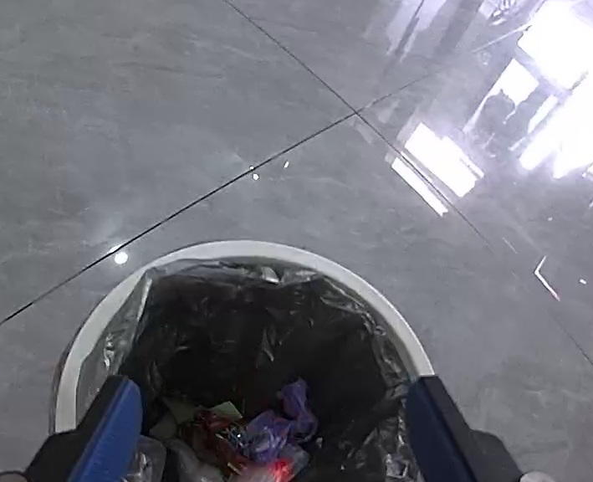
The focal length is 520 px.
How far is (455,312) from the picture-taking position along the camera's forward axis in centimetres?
72.2

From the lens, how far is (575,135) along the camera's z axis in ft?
3.637

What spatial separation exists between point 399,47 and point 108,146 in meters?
0.661

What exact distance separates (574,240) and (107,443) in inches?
39.32

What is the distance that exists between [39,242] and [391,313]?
45.0 centimetres

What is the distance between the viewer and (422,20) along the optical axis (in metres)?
1.138

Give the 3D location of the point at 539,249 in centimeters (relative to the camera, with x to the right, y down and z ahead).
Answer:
(43.6, 1.4, 85.1)

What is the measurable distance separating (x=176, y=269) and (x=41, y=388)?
1.006ft

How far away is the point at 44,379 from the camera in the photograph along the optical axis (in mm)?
507

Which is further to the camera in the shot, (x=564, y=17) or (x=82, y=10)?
(x=564, y=17)

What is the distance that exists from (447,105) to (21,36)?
0.816 metres

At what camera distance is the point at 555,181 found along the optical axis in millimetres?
979

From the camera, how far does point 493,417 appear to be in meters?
0.653

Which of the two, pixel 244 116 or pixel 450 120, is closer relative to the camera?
pixel 244 116

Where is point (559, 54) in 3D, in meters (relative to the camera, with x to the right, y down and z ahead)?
(0.799, -0.561, 1.332)

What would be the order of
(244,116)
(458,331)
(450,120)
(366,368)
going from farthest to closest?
(450,120)
(244,116)
(458,331)
(366,368)

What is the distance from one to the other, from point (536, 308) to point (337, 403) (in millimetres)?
543

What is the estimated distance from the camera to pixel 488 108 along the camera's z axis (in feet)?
3.361

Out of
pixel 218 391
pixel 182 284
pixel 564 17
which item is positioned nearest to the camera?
pixel 182 284

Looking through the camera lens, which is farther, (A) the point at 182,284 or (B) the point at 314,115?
(B) the point at 314,115

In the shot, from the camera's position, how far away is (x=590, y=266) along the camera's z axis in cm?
88.2

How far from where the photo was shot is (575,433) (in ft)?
2.235

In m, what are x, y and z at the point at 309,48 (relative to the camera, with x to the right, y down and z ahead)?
(0.026, -0.365, 0.931)
